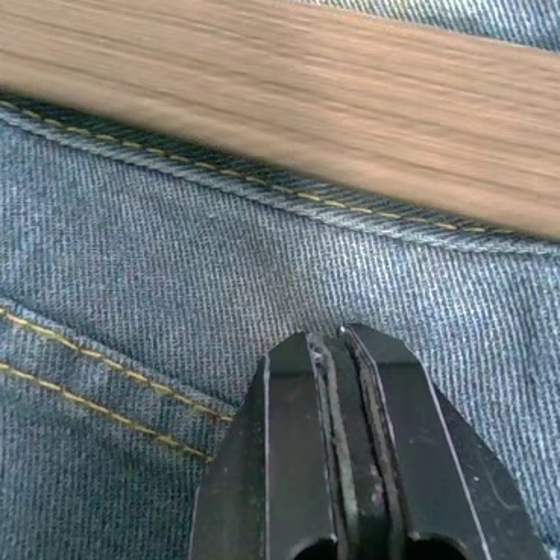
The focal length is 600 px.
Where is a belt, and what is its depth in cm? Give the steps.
Location: (340, 106)
Endpoints: (307, 172), (347, 11)
Size in the image = √((347 − 307)² + (172 − 11)²) = 166 px
Physical size ≈ 2.9 cm
Depth = focal length × physical size / size in the image = 600 × 2.9 / 166 = 10.5 cm
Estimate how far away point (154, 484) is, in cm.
9.0
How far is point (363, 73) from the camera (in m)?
0.10
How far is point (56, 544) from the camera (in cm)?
8.8
